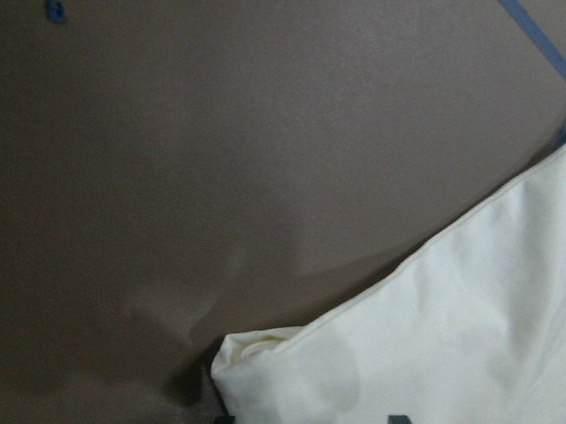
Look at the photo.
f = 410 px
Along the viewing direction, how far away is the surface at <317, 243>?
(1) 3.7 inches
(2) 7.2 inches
(2)
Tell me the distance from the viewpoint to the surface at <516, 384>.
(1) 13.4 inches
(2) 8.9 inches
(2)
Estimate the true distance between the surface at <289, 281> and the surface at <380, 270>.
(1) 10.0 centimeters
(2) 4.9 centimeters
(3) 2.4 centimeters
(2)
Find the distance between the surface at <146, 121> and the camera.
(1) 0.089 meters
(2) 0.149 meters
(2)
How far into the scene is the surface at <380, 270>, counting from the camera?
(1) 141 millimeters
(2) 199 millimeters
(2)
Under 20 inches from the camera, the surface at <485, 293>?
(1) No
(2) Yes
(2)
